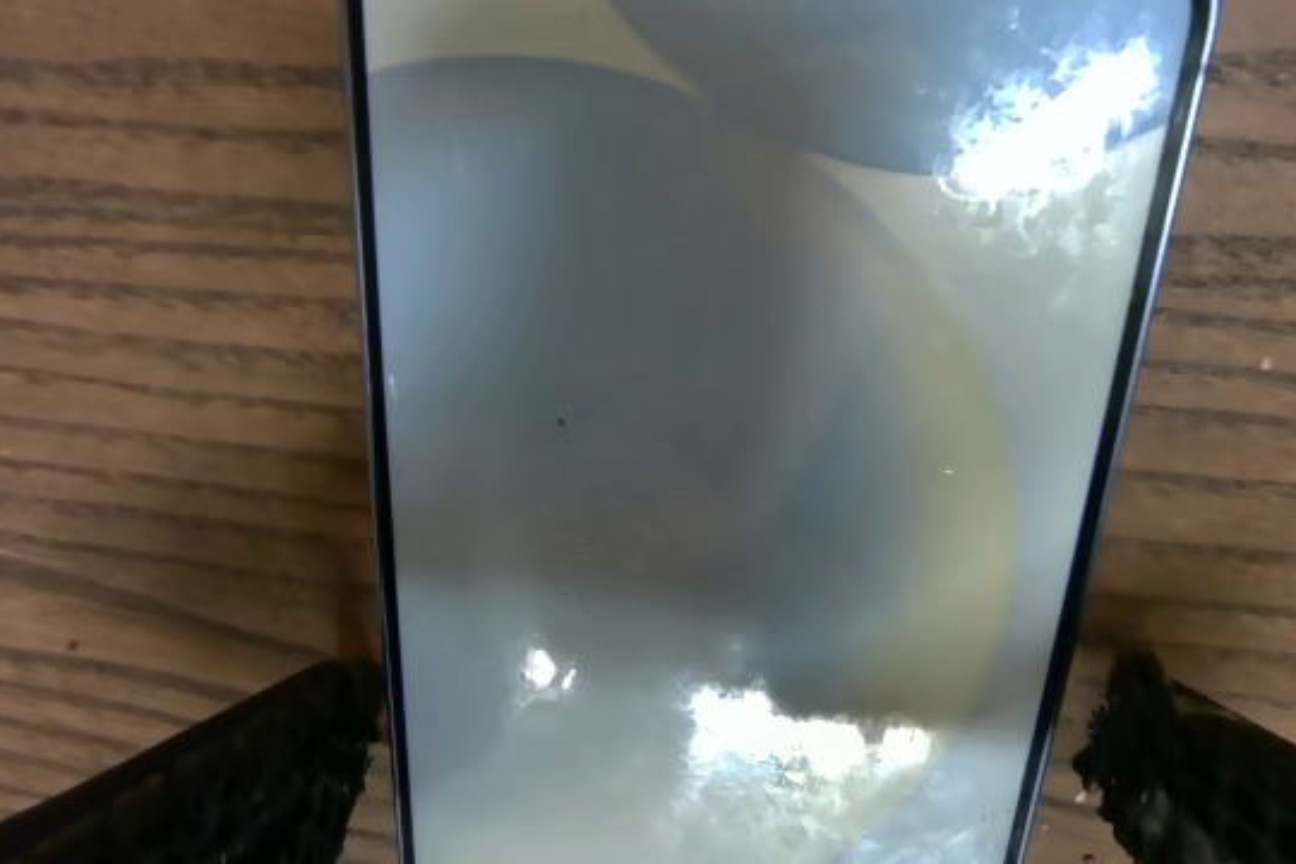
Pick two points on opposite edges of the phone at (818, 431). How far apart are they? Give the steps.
Real span ~ 8.1 cm
Endpoints: (373, 431), (1119, 431)
Span in the image = 1119 - 373 = 746 px
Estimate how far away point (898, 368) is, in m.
0.08
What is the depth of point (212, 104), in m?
0.08
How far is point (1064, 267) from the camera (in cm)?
7.8
